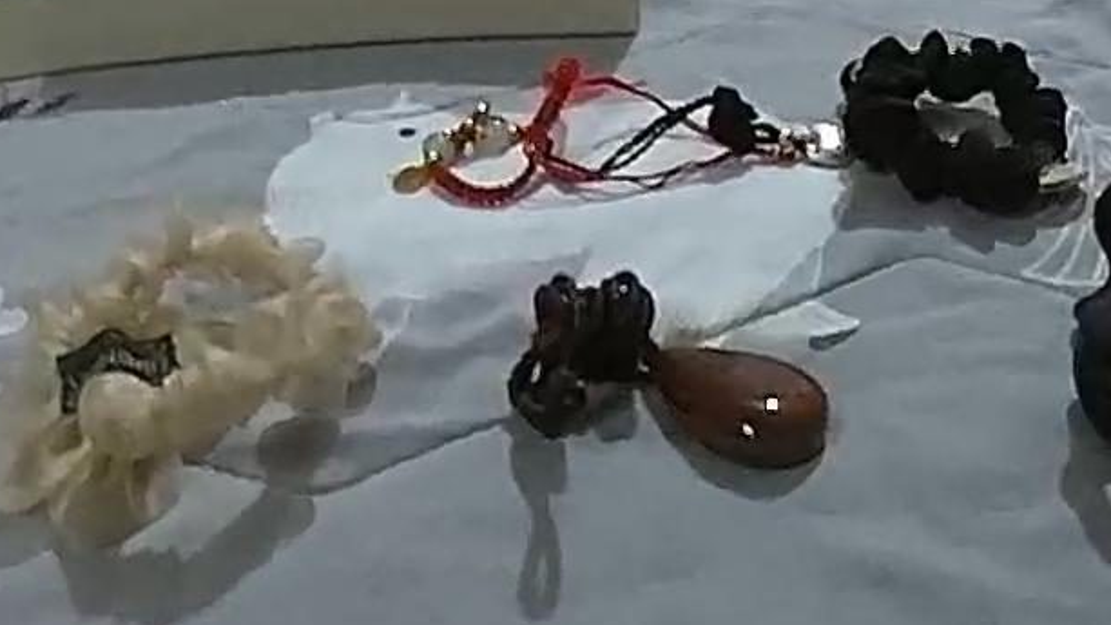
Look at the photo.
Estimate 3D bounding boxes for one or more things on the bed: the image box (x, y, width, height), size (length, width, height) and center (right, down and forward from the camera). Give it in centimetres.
1. brown pendant necklace: [507, 272, 323, 199]; [5.8, 3.2, 1.7]; [2.1, 1.2, 20.9] cm

